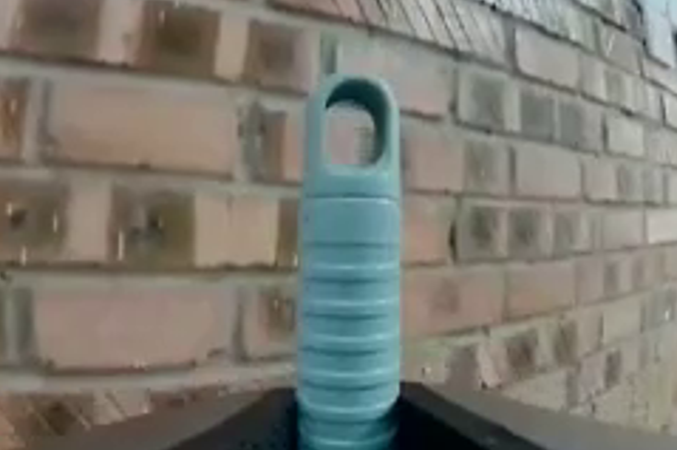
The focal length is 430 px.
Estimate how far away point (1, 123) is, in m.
0.19
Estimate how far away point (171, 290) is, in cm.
23.5
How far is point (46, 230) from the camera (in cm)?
20.4
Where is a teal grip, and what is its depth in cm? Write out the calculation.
Position in the image: (349, 233)
Endpoints: (298, 297), (397, 297)
Apparent size = 397 - 298 = 99 px
Actual size: about 2.3 cm
Depth = focal length * actual size / apparent size = 430 * 2.3 / 99 = 10.0 cm
